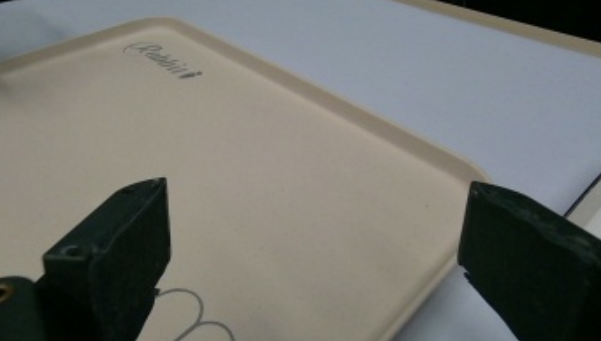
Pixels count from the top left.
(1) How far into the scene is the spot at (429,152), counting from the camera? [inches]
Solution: 9.4 in
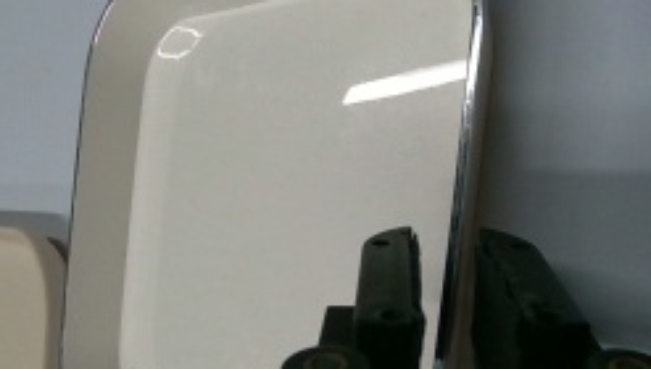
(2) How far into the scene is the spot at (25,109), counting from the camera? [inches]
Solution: 11.3 in
